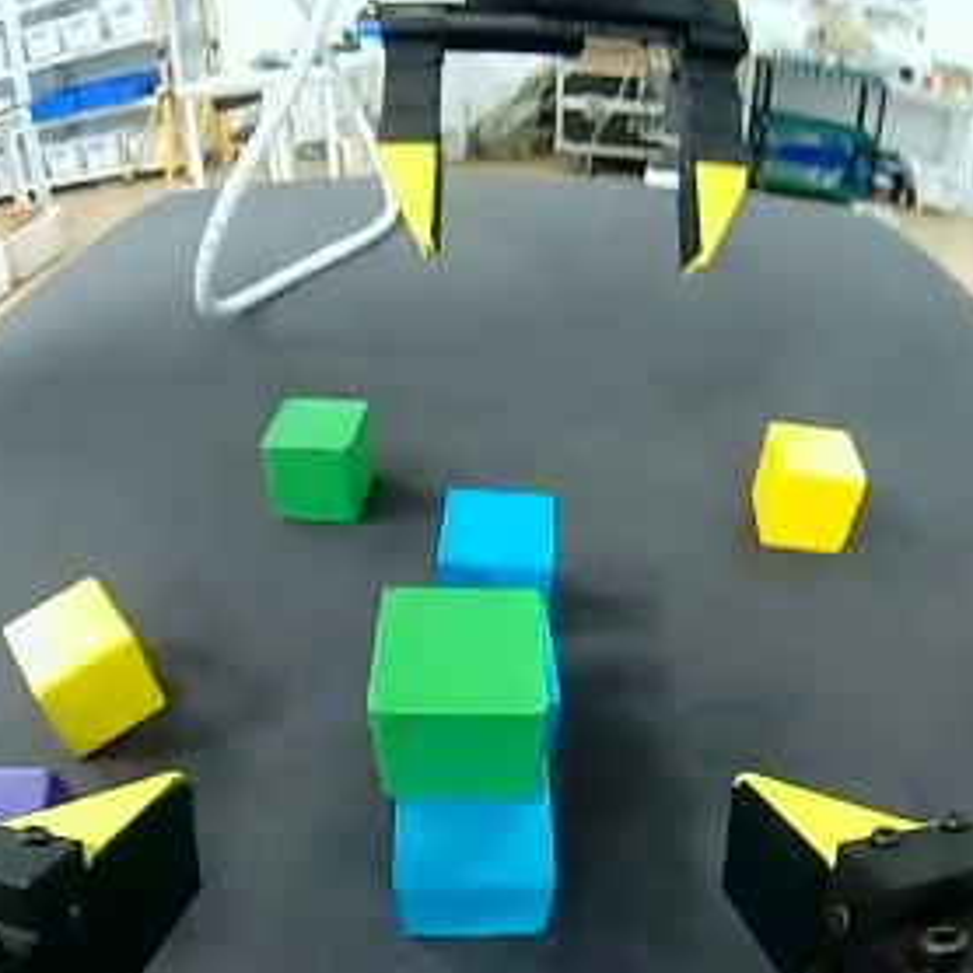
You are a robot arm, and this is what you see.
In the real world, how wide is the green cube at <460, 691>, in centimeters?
3.0
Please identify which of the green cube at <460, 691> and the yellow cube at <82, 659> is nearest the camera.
green cube
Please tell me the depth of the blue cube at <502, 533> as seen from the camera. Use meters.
0.197
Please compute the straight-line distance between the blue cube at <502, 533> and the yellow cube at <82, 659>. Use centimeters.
11.3
